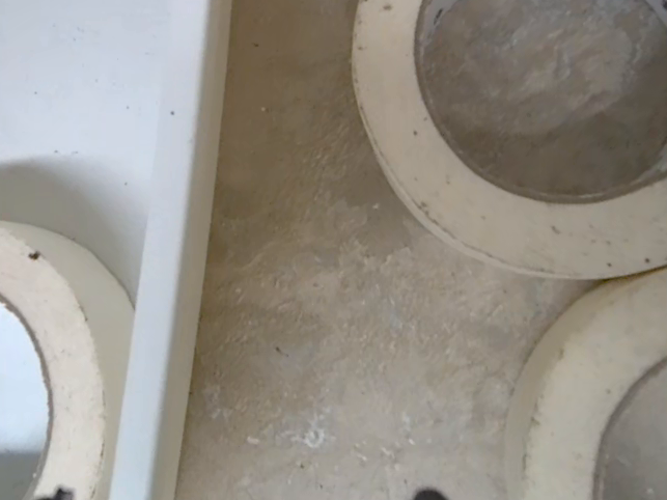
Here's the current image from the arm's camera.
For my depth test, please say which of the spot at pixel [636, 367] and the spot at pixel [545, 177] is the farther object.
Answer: The spot at pixel [545, 177].
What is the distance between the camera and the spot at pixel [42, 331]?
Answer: 211 millimeters.
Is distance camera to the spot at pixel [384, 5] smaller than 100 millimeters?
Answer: No.
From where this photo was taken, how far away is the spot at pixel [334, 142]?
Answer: 242 millimeters.
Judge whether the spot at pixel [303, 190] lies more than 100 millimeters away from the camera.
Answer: Yes.
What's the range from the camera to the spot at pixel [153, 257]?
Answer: 154 millimeters.
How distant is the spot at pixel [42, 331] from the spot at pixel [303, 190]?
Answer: 96 millimeters.
